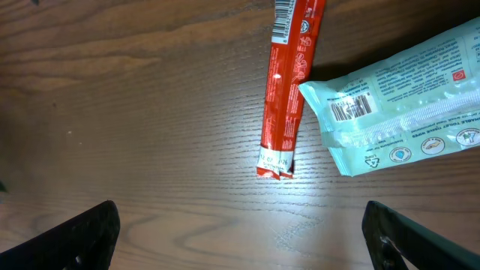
Someone wants to drag the red stick pack at column 298, row 13 to the mint packet at column 397, row 109. Do they drag it right or left in the picture? -> Right.
Relative to the mint packet at column 397, row 109, is the red stick pack at column 298, row 13 up or down in the image? -> Up.
In which direction, left or right, would the barcode at column 357, row 106 need to slide to be horizontally centred in this wrist-camera image? -> Left.
For moving the barcode at column 357, row 106 to the red stick pack at column 298, row 13, state the direction in the image: up or down. -> Up.
